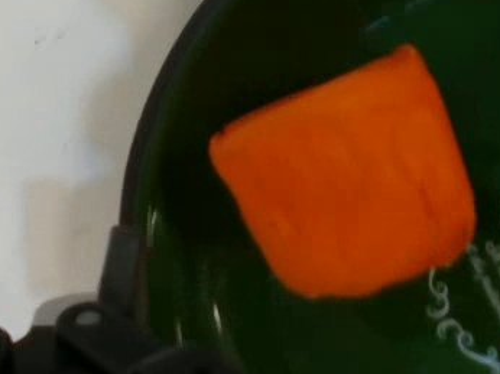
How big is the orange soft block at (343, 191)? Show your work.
Actual size ≈ 5.3 cm
Edge pixels: (250, 232), (456, 142)
Apparent size = √((456 - 250)² + (232 - 142)²) = 225 px
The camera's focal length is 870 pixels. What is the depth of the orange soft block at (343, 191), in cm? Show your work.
Depth = focal length · actual size / apparent size = 870 · 5.3 / 225 = 20.5 cm
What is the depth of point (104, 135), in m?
0.274
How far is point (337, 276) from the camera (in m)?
0.207
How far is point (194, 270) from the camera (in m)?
0.256
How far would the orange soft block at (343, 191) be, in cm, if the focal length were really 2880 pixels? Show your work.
Depth = focal length · actual size / apparent size = 2880 · 5.3 / 225 = 67.8 cm
